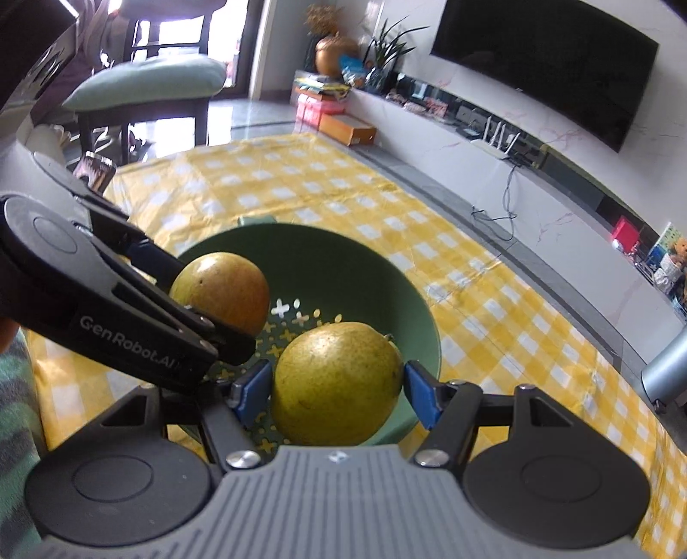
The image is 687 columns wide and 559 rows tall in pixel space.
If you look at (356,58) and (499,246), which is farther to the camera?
(356,58)

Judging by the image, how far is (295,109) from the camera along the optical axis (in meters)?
2.194

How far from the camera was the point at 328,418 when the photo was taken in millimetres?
114

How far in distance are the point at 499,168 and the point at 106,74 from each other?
5.448ft

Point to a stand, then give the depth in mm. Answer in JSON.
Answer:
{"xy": [97, 172], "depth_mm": 233}

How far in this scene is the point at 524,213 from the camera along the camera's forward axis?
1369 mm

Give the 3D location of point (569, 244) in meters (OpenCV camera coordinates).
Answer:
(1.101, -0.217, 1.240)

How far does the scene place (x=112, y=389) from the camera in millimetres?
202

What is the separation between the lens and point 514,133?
4.668 ft

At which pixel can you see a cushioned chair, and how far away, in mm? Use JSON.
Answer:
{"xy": [150, 82], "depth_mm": 595}

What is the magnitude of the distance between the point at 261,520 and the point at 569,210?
1634mm

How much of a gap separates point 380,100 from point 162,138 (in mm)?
1348

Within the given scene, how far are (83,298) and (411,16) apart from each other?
231.6cm

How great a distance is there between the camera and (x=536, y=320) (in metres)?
0.380

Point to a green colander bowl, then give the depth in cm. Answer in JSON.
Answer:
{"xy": [365, 250], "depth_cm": 26.1}

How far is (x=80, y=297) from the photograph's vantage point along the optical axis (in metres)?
0.061

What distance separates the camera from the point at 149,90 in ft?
1.990

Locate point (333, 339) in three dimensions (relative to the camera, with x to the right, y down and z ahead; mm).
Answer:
(-2, 19, 126)

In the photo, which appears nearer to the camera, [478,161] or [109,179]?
[109,179]

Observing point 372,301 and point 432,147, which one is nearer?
point 372,301
